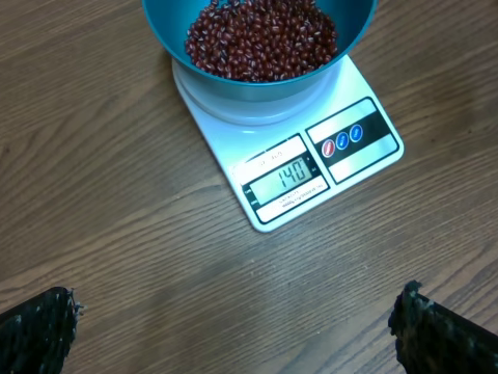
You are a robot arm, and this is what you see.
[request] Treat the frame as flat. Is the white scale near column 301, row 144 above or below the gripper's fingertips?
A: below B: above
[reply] B
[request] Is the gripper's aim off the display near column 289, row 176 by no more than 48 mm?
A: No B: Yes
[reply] A
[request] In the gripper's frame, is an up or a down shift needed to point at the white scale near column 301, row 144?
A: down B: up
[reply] A
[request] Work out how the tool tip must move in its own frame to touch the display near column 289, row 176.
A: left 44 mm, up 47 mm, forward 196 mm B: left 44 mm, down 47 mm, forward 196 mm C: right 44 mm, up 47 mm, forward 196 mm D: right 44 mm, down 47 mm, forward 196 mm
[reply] D
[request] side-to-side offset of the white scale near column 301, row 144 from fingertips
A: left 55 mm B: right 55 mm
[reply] B
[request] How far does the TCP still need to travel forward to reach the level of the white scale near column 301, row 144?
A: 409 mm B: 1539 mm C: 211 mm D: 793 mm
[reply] C
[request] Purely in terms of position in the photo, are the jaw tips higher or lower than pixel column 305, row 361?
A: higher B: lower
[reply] A
